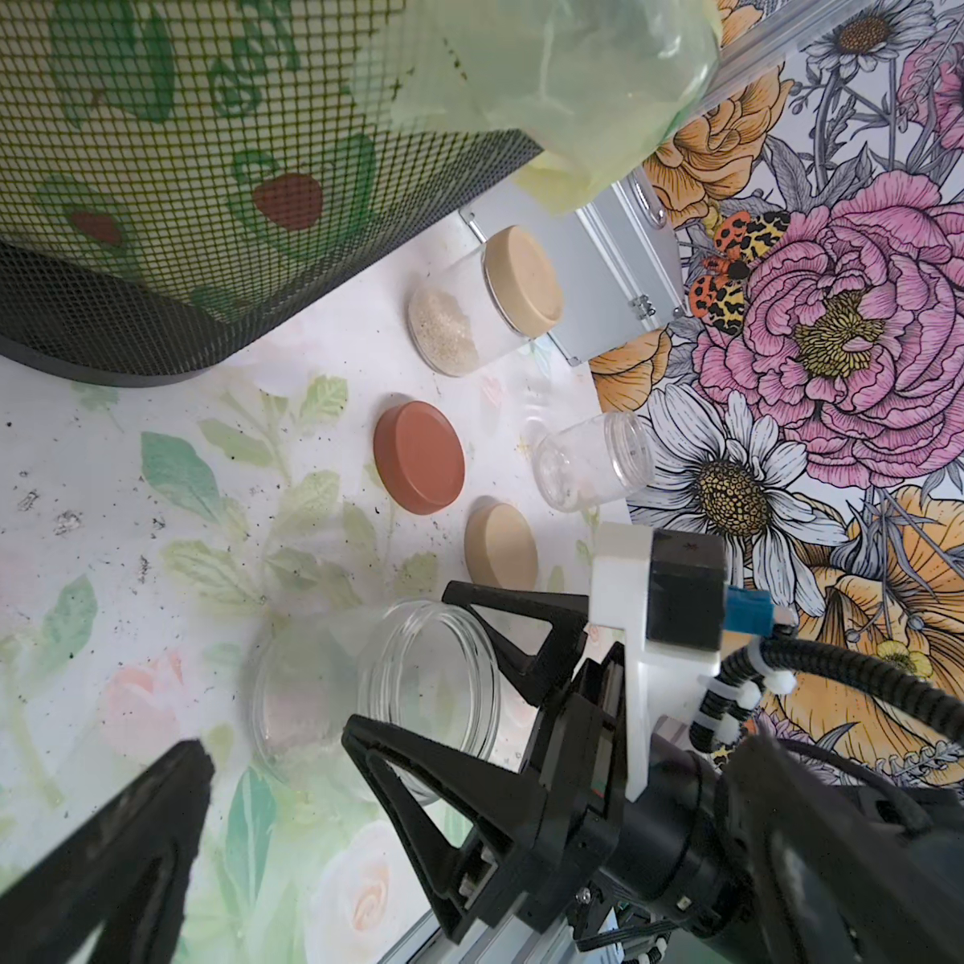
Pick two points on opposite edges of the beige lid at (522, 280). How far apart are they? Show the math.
Physical size: about 8.2 cm
Edge pixels: (497, 234), (549, 328)
Size in pixels = sqrt((549 - 497)^2 + (328 - 234)^2) = 107 px
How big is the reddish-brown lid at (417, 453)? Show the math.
Physical size: about 7.9 cm
Edge pixels: (396, 407), (442, 509)
Size in pixels = sqrt((442 - 396)^2 + (509 - 407)^2) = 112 px
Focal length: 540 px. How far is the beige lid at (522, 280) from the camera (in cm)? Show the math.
Distance from the camera = focal length * physical size / size in pixels = 540 * 8.2 / 107 = 41.4 cm
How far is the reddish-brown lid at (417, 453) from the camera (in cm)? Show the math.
Distance from the camera = focal length * physical size / size in pixels = 540 * 7.9 / 112 = 38.1 cm
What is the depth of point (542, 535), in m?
0.551
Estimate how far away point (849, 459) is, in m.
0.676
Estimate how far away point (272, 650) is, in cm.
29.0
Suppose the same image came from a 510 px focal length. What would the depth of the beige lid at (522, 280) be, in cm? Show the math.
Distance from the camera = focal length * physical size / size in pixels = 510 * 8.2 / 107 = 39.1 cm
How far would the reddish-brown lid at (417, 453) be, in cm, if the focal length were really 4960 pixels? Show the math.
Distance from the camera = focal length * physical size / size in pixels = 4960 * 7.9 / 112 = 349.9 cm
